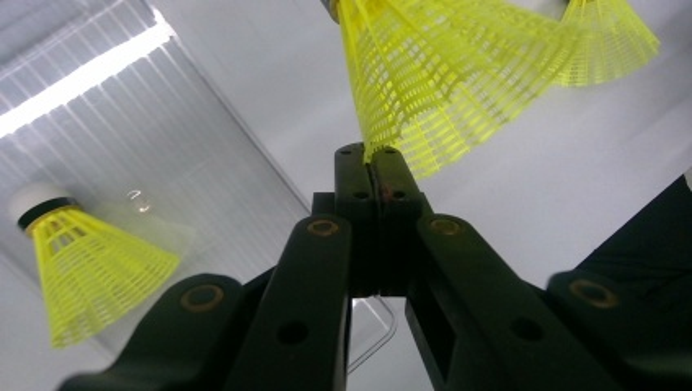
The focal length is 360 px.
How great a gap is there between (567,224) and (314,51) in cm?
23.6

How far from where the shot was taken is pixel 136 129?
205mm

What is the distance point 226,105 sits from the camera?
0.705 ft

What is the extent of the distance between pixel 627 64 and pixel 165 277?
334 mm

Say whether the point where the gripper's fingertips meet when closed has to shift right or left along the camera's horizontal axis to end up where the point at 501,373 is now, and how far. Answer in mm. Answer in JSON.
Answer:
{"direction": "right", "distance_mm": 16}

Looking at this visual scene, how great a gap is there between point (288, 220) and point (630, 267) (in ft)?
1.17

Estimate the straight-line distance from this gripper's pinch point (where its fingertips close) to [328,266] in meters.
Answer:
0.04

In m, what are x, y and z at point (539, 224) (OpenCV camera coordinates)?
(0.151, 0.022, 0.277)

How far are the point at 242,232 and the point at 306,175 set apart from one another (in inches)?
2.15

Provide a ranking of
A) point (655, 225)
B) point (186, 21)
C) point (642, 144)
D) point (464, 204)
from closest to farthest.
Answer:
1. point (186, 21)
2. point (464, 204)
3. point (642, 144)
4. point (655, 225)

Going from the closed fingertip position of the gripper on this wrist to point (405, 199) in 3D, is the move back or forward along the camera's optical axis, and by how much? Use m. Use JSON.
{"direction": "back", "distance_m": 0.020}

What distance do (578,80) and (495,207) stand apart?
0.11m

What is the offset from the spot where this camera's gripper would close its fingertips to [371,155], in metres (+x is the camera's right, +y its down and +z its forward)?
(0.004, -0.009, 0.011)

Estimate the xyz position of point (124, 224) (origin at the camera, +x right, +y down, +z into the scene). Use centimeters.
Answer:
(-13.2, 1.7, 21.0)

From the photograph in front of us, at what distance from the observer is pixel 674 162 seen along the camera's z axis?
0.987ft

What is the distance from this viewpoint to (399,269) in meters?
0.09

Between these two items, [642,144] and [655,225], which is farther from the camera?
[655,225]

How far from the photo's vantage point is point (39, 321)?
20.6 centimetres

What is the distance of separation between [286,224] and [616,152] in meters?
0.27

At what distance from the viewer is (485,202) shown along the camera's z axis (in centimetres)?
26.4

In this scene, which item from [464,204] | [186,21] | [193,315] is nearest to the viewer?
[193,315]

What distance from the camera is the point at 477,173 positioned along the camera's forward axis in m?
0.26

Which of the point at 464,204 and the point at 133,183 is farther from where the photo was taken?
the point at 464,204

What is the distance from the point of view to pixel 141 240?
0.692ft

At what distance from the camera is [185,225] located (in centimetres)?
21.8

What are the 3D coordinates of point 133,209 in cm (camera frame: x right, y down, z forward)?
(-12.7, 0.8, 21.0)
